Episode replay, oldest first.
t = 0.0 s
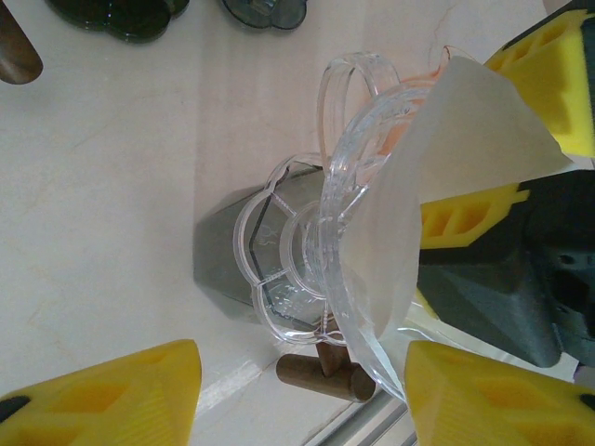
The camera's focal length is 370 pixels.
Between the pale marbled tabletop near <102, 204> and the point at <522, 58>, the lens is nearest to the point at <522, 58>.
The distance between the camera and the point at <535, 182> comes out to 3.5 inches.
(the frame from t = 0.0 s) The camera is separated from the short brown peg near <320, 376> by 8.2 inches.
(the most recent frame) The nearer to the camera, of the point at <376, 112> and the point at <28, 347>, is the point at <376, 112>.
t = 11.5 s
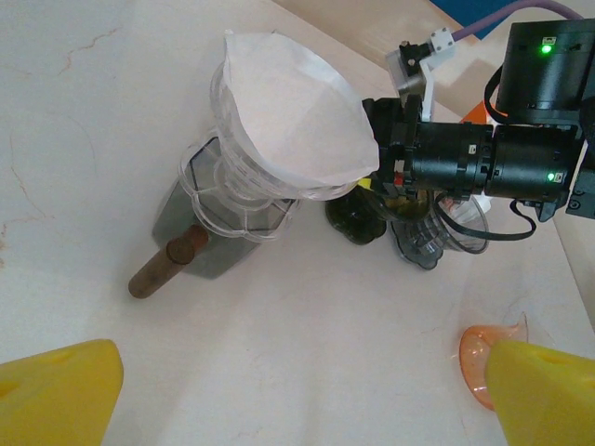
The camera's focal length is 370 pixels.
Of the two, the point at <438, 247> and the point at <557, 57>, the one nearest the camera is the point at <557, 57>.
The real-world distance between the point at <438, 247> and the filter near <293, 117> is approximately 11.8 inches.
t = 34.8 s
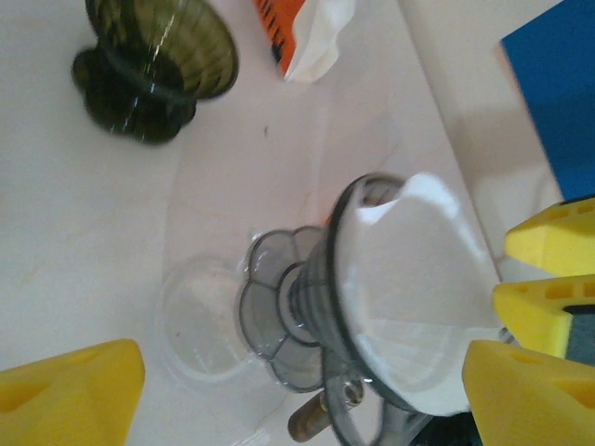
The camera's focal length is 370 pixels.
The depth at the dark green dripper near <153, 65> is 12.0 inches.
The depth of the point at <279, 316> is 7.8 inches.
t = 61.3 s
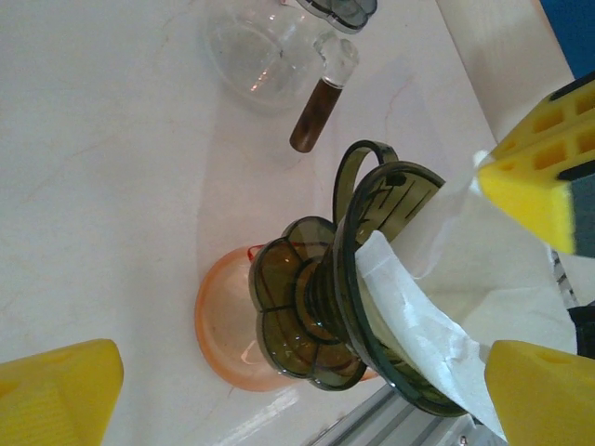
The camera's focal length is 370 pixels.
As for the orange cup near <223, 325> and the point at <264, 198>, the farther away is the point at <264, 198>.
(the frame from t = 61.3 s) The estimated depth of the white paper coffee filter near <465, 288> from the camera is 6.5 inches.
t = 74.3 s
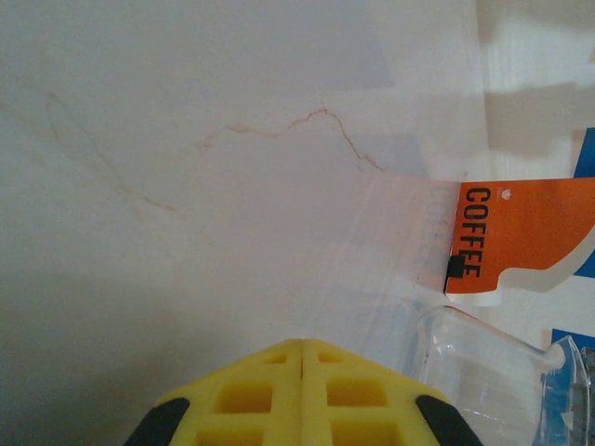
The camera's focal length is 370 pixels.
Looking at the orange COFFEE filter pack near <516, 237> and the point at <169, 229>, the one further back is the orange COFFEE filter pack near <516, 237>.
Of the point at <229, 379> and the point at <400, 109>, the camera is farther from the point at <400, 109>.
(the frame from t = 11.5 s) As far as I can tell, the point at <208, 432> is 10.9 inches from the camera.
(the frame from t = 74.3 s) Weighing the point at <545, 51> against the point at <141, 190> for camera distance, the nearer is the point at <141, 190>.
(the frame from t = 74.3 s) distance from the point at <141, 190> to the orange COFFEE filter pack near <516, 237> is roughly 14.6 inches
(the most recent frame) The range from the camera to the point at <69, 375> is 2.7 inches.
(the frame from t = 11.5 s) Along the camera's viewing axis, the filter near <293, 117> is 7.8 inches out.
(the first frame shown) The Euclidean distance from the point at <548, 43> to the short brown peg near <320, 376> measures 7.3 inches.
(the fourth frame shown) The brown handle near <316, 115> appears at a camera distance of 11.5 inches.
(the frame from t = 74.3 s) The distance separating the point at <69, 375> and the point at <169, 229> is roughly 1.4 inches.
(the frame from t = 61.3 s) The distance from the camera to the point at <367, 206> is 7.0 inches.
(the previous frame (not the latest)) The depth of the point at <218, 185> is 11.6 inches.
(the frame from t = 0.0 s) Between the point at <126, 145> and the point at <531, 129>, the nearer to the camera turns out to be the point at <531, 129>.
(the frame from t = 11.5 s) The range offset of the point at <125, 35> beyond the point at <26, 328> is 5.8 inches.
